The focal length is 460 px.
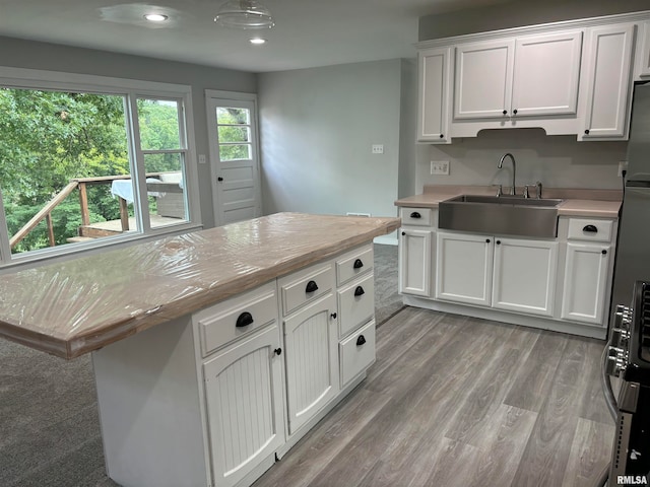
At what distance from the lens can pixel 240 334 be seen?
1.64 metres

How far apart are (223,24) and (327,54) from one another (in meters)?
2.83

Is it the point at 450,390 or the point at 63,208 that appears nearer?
the point at 450,390

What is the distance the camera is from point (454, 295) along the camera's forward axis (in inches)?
137

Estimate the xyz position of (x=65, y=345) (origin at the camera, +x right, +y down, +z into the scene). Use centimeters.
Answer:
(-62, 24, 110)

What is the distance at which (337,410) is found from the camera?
2.32m

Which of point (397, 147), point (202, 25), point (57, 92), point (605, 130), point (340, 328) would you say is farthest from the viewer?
point (397, 147)

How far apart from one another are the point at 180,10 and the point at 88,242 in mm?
2620

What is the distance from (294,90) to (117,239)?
303 centimetres

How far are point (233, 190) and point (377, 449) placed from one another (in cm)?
489

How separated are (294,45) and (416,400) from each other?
11.9ft

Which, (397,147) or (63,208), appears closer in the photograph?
(63,208)

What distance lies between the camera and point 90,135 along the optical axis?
4770 millimetres

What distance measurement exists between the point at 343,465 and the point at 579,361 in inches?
67.4

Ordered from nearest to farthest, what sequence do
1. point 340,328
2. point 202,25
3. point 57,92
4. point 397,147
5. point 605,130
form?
1. point 340,328
2. point 605,130
3. point 202,25
4. point 57,92
5. point 397,147

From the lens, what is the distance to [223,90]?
19.9 feet

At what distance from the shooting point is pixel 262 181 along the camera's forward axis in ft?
22.6

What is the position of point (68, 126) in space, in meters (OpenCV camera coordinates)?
(-2.53, -1.16, 4.57)

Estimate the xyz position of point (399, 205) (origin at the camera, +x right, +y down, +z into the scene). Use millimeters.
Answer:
(573, -292, 3559)

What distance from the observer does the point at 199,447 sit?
1539 millimetres

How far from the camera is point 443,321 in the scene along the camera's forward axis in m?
3.47

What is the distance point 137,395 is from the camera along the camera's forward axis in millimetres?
1653
